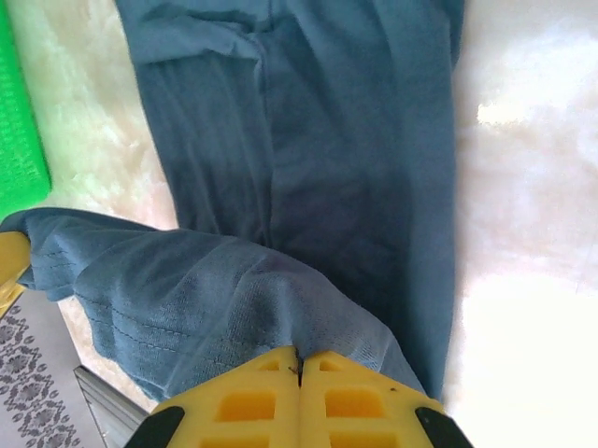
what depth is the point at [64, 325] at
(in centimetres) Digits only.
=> 64.8
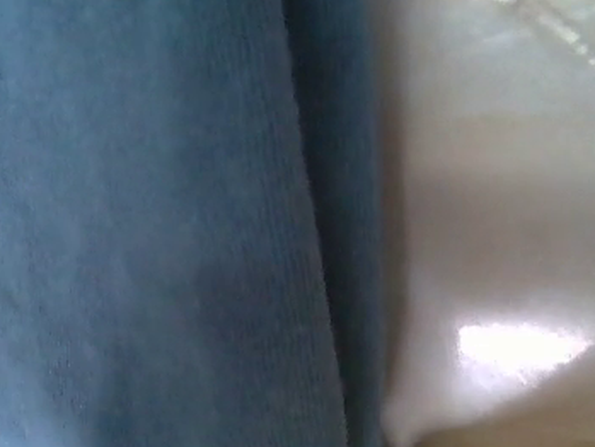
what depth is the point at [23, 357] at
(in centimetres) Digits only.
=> 11.5
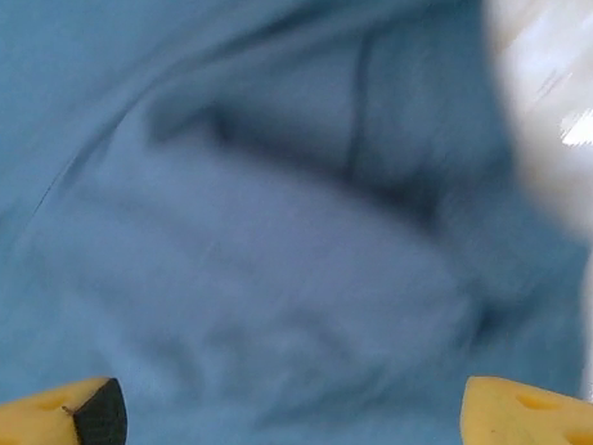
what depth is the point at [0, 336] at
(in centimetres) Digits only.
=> 26.5
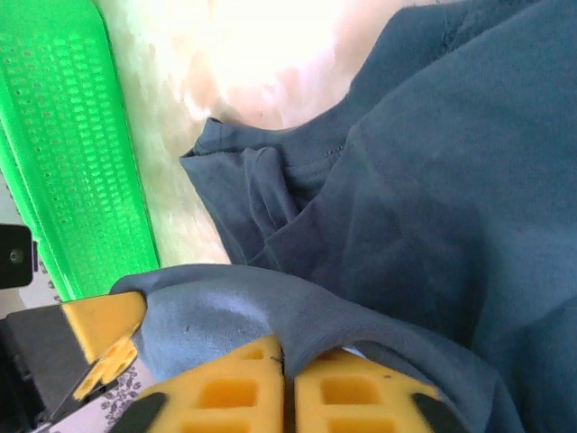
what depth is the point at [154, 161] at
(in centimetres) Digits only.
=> 33.3
